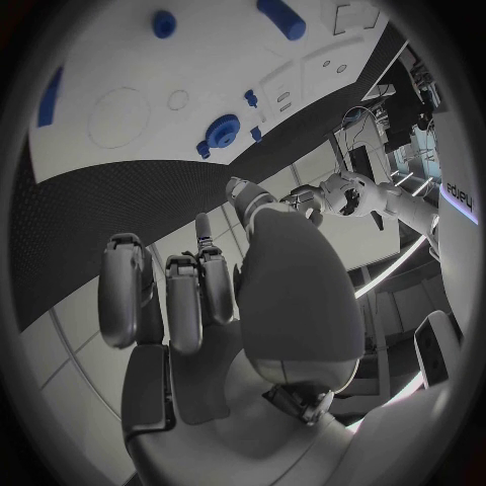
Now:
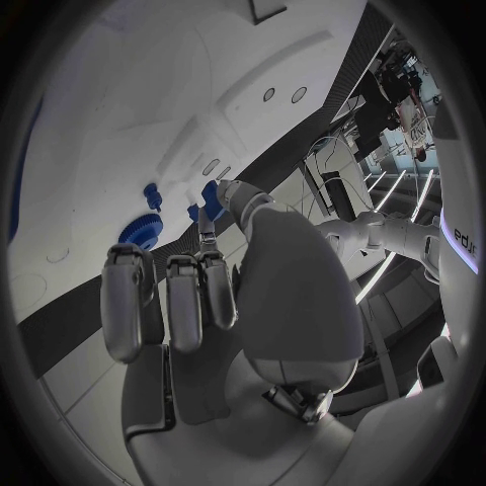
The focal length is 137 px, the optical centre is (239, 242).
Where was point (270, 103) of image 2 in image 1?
[325, 69]
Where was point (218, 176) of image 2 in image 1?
[282, 107]
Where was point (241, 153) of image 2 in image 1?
[299, 97]
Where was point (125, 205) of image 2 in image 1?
[232, 94]
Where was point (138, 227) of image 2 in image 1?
[229, 118]
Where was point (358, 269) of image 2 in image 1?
[372, 252]
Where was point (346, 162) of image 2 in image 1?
[374, 146]
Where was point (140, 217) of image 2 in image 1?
[230, 113]
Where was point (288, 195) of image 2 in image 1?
[314, 165]
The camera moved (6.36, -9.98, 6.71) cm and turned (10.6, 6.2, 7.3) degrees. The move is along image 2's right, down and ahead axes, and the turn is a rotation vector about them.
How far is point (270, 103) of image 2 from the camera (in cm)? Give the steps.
In image 1: (325, 69)
Lens distortion: too large to triangulate
Depth ≈ 10.7 cm
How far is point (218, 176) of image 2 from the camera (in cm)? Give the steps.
In image 1: (282, 107)
Lens distortion: too large to triangulate
Depth ≈ 19.2 cm
